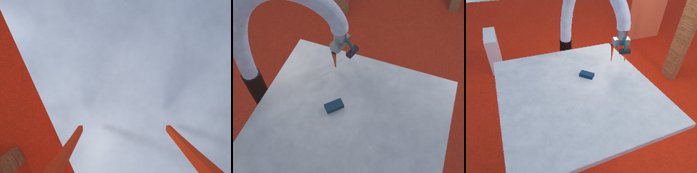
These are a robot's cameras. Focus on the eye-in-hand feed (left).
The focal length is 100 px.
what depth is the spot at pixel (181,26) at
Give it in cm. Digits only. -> 9.9
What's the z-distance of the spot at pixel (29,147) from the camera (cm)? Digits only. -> 101.4
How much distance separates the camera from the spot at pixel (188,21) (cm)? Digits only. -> 9.8
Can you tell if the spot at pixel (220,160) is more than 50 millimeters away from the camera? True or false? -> True
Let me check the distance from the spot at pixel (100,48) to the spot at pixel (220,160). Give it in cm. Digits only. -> 20.5
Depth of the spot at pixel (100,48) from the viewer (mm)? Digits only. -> 104
